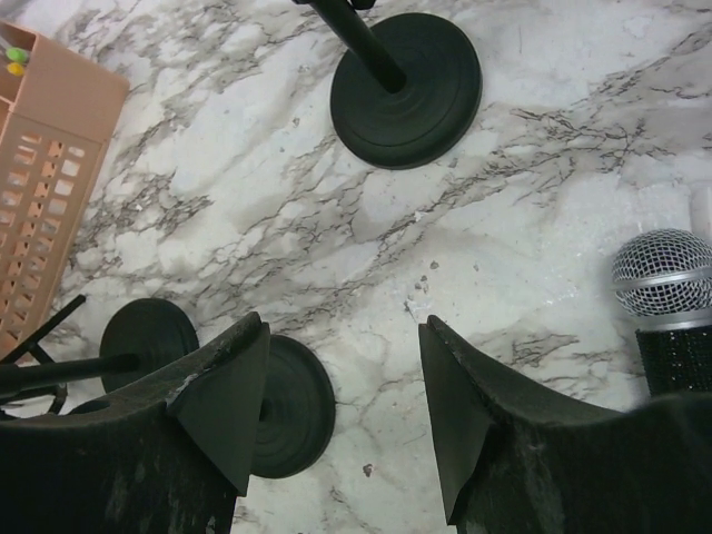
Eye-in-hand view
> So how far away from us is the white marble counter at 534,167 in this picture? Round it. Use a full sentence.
From the lens, the white marble counter at 534,167 is about 28 centimetres away.
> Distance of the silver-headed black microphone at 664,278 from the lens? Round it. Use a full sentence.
The distance from the camera to the silver-headed black microphone at 664,278 is 21 centimetres.
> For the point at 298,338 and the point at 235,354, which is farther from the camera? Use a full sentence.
Between the point at 235,354 and the point at 298,338, the one that lies farther from the camera is the point at 298,338.
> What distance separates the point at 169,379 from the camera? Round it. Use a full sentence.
The distance between the lens and the point at 169,379 is 9 centimetres.
